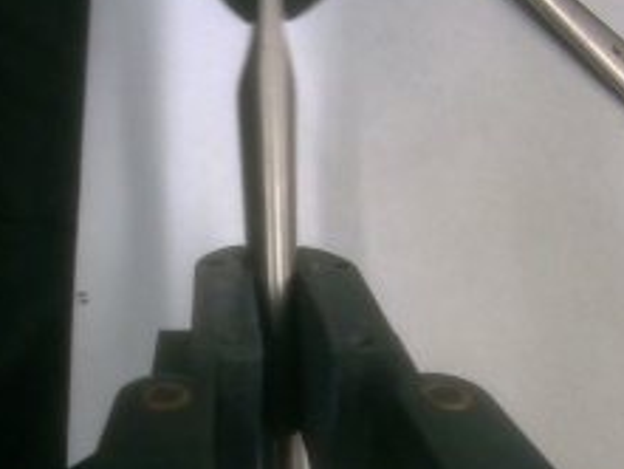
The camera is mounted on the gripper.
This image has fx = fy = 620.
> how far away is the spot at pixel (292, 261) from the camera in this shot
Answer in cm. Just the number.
9.5
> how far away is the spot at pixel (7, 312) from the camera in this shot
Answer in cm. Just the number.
17.2
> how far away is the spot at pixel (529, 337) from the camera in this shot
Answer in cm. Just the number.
15.9
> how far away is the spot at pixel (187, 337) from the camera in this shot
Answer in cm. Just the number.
8.2
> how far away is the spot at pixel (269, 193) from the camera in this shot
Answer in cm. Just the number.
9.3
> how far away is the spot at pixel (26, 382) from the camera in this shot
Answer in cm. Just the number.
16.1
